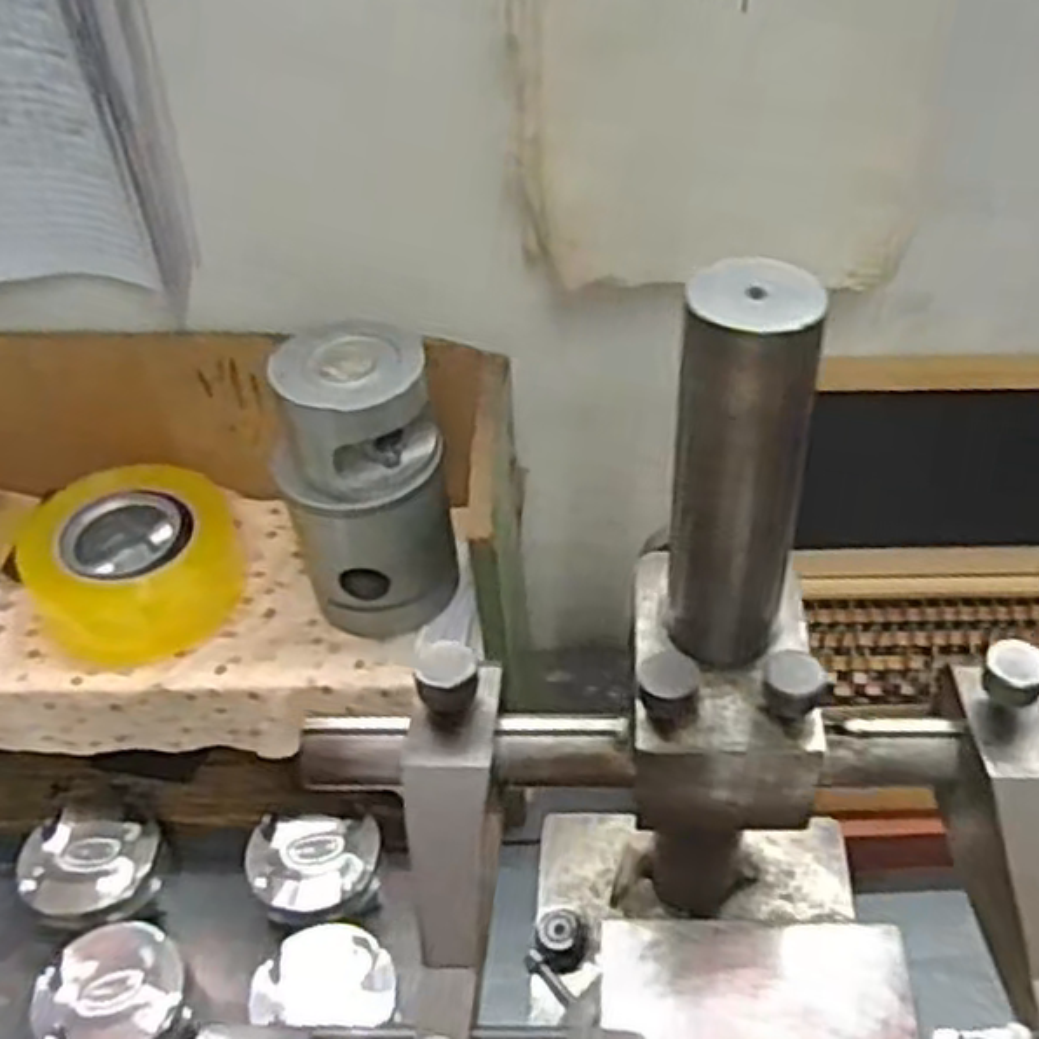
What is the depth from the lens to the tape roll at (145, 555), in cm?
66.6
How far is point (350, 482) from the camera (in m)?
0.596
